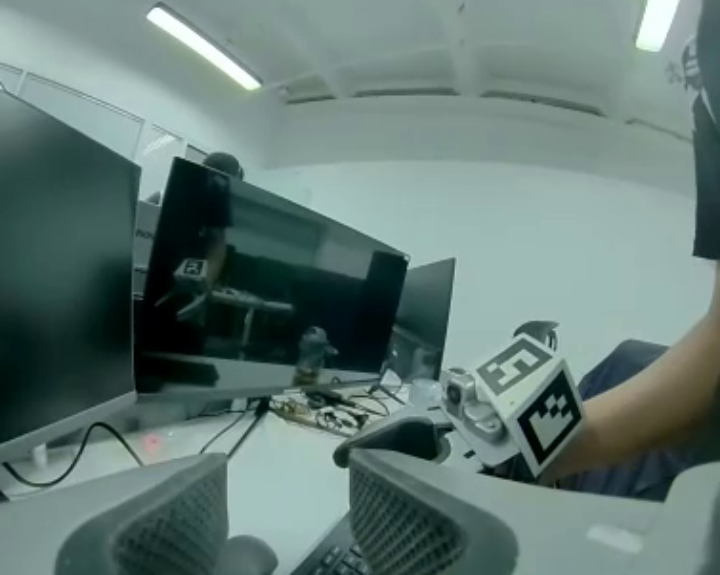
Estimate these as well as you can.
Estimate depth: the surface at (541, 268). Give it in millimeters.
~2475 millimeters

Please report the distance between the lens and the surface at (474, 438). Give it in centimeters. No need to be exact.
~21 centimeters

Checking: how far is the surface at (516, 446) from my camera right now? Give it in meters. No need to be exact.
~0.18 meters

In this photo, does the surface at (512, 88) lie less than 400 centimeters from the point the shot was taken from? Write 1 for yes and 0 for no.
1

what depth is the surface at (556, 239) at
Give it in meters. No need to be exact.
~2.47 meters

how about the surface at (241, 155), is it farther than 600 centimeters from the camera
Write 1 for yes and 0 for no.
0

